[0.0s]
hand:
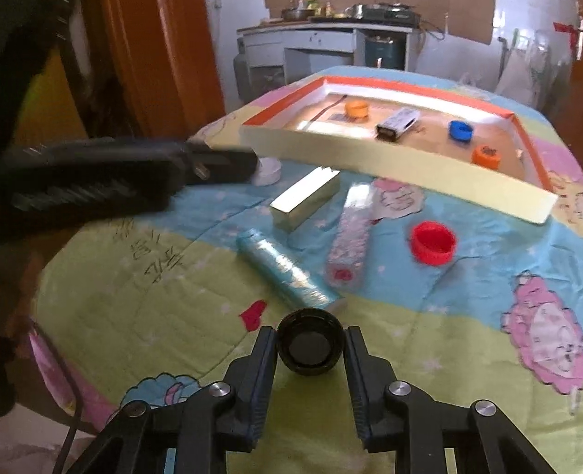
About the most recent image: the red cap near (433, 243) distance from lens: 6.6 in.
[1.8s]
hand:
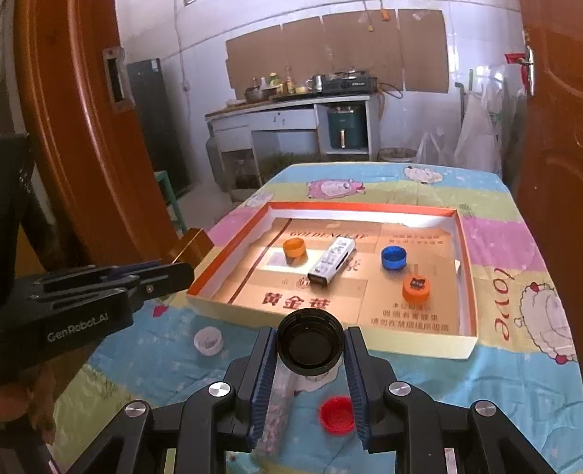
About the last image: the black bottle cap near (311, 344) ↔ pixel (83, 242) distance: 13.4 in.
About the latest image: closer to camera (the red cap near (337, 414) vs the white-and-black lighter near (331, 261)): The red cap.
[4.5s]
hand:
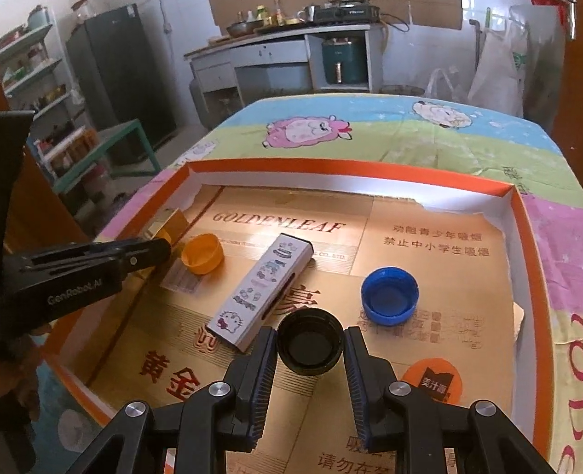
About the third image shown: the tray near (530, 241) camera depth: 5.0 in.
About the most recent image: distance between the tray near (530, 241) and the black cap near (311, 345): 5.6 in.
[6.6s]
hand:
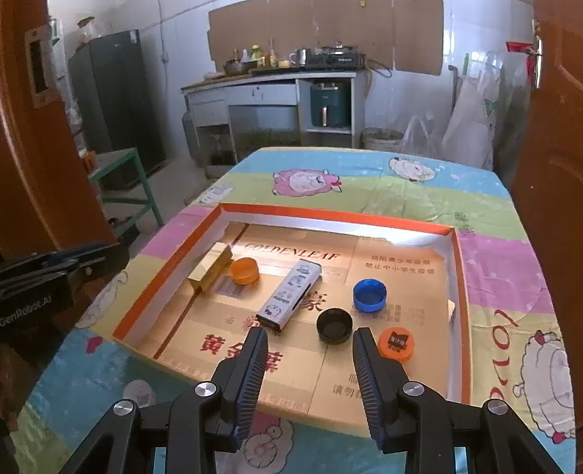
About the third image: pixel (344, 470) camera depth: 3.7 in.
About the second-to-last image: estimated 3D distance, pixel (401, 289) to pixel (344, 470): 3.8 in.
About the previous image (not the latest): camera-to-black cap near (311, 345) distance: 4.6 in.
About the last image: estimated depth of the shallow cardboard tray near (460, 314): 8.0 in.
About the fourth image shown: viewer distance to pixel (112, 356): 9.0 in.
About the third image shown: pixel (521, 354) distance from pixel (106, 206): 77.4 in.
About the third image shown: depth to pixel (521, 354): 4.0 in.
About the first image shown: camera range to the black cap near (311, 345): 4.6 in.
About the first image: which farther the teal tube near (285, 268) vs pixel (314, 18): Pixel (314, 18).
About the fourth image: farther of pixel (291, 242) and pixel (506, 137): Pixel (506, 137).
